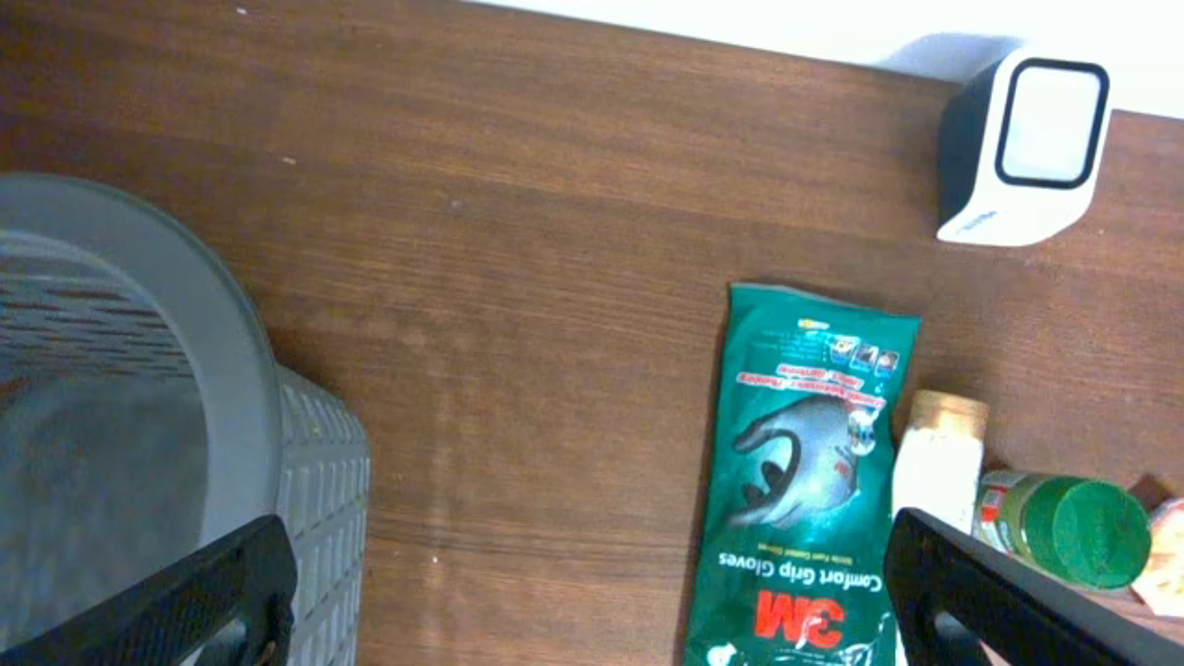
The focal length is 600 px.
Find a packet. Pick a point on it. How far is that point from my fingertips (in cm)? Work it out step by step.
Where the fingertips would meet: at (587, 546), depth ≈ 9.5 cm
Packet: at (790, 607), depth ≈ 40.3 cm
Forward = object depth − fingertip depth = 40.3 − 9.5 = 30.8 cm
Right of the fingertips ≈ 13.4 cm
Down from the fingertips ≈ 15.1 cm
Total distance = √(forward² + right² + down²) = √(30.8² + 13.4² + 15.1²) = 36.8 cm
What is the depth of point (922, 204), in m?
0.486
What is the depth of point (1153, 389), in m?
0.477
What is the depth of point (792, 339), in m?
0.434
